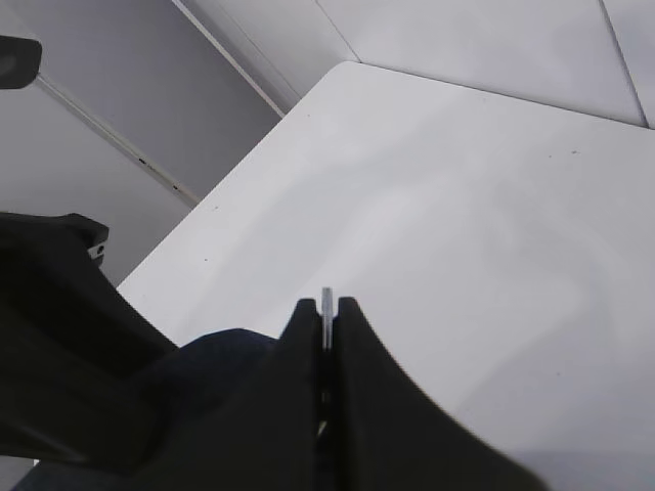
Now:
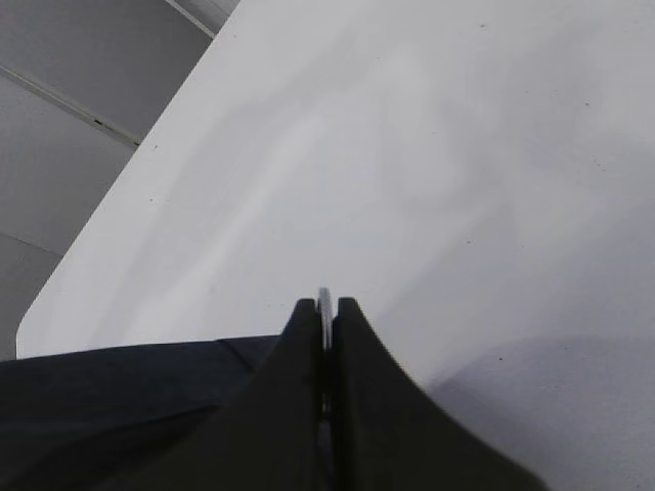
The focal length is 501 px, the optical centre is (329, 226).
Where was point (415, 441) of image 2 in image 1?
on the gripper
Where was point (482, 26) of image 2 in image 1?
[573, 151]
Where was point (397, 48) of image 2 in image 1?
[480, 157]
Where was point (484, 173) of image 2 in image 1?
[575, 300]
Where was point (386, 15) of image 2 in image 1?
[469, 123]
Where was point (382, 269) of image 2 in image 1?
[456, 381]
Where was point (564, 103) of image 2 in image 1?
out of view
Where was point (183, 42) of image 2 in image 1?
[243, 106]
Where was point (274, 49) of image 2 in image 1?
[348, 134]
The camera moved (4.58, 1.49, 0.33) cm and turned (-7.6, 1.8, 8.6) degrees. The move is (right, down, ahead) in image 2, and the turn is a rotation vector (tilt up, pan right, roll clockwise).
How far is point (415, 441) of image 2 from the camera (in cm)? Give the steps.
Same point in image 1: it moves with the camera, so can't triangulate
Depth by eye ≈ 6.5 cm
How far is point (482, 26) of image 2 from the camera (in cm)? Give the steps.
Same point in image 1: (573, 151)
Lens distortion: small
Without the rotation = (573, 151) rotated by (7.6, -1.8, -8.6) degrees = (543, 47)
Shift in x = 543 − 482 = 61 px
Pixels from centre = 543 − 329 = 214 px
Depth = (focal length × move right − pixels from centre × move ahead) ÷ shift = (501 × 4.58 − 214 × 0.33) ÷ 61 = (2294.58 − 70.62) ÷ 61 = 2223.96 ÷ 61 = 36.5 cm
